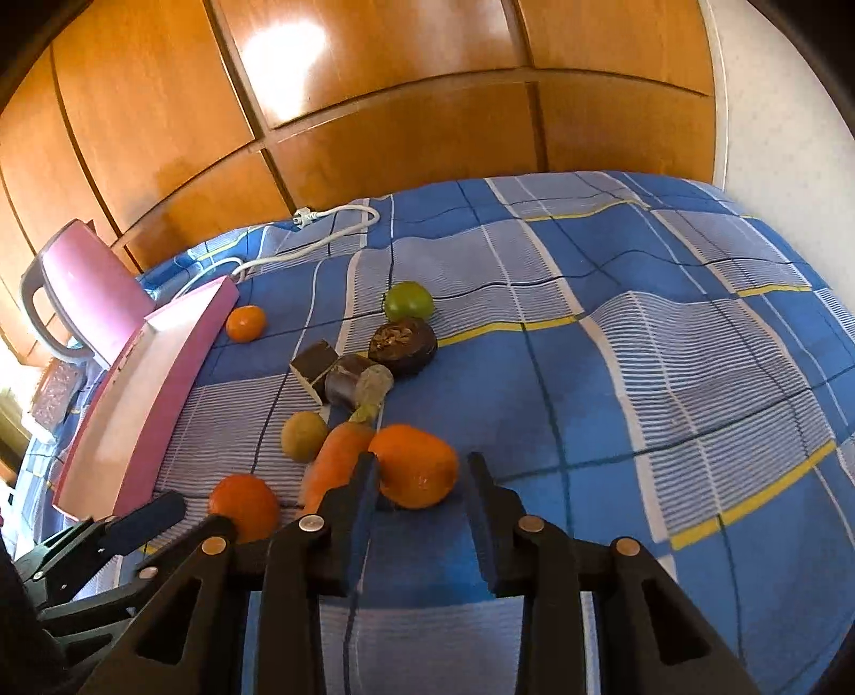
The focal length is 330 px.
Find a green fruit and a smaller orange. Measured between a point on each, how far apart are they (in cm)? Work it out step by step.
Green fruit: pixel (407, 298), depth ≈ 21.5 cm
Smaller orange: pixel (247, 322), depth ≈ 25.9 cm
Gap across the image ≈ 14.4 cm
Depth gap = 25.9 - 21.5 = 4.4 cm
Straight-line distance = √(gap across the image² + depth gap²) = √(14.4² + 4.4²) = 15.1 cm
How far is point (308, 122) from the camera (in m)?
0.341
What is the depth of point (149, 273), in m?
0.453
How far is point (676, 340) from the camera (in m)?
0.164
